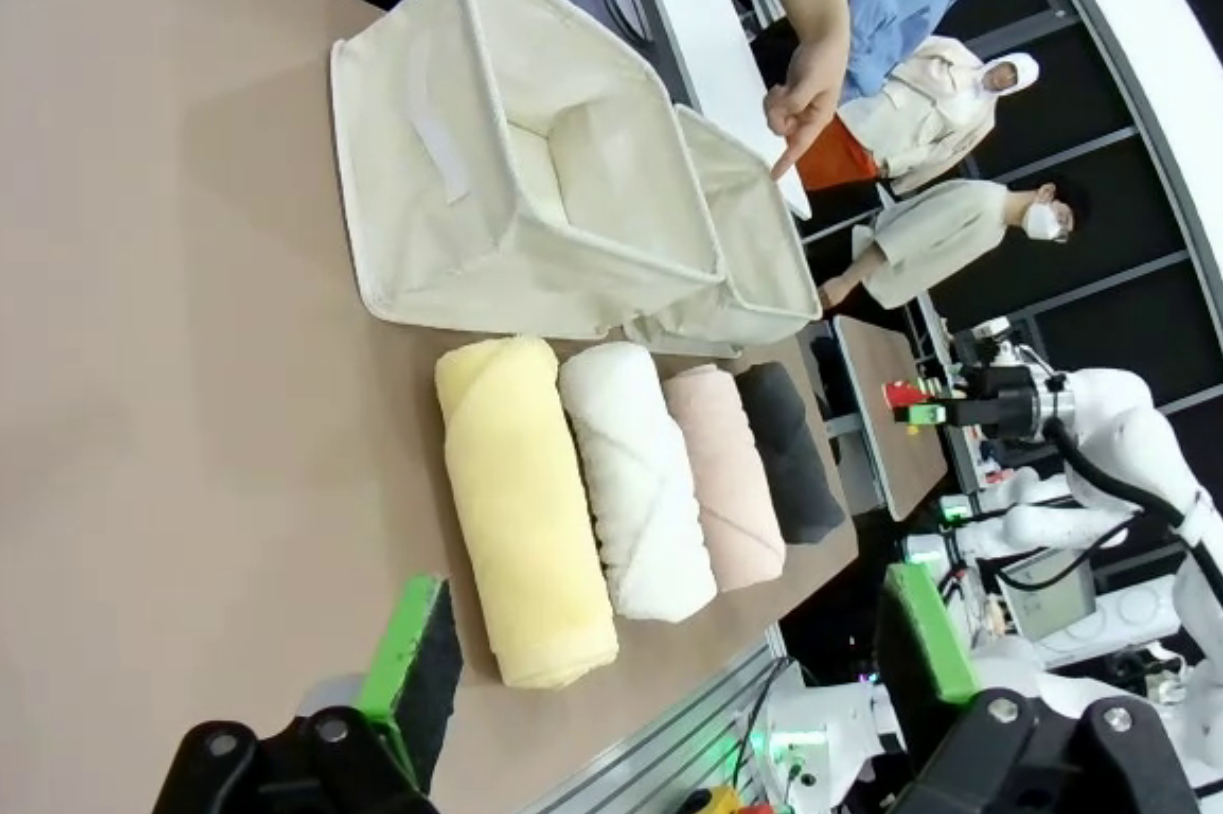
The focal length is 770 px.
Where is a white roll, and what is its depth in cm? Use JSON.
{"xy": [632, 450], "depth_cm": 55.4}
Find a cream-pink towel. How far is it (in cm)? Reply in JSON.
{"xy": [747, 545], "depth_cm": 68.7}
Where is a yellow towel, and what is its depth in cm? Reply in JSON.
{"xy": [511, 450], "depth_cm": 44.1}
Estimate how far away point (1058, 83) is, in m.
3.770
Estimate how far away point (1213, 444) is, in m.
3.550
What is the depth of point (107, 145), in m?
0.311
